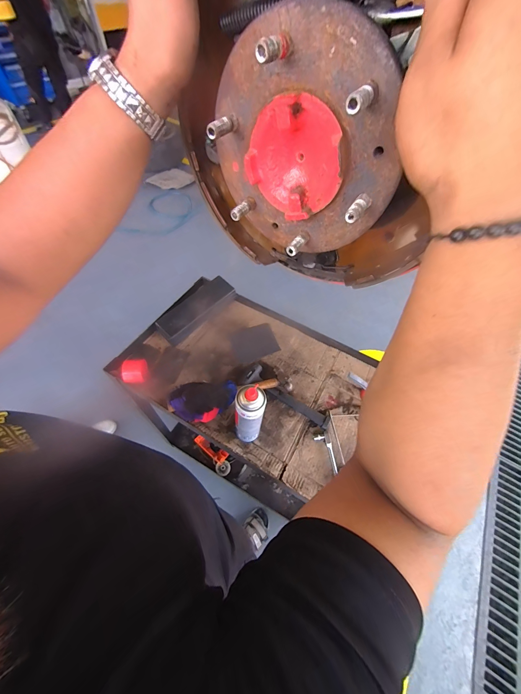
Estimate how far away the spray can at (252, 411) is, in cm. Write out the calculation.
Endpoints: (250, 385), (250, 442)
Actual size ≈ 13.4 cm
Size in the image = 442 - 385 = 57 px
Focal length ≈ 270 px
Distance from the camera = focal length * actual size / size in the image = 270 * 13.4 / 57 = 63.5 cm
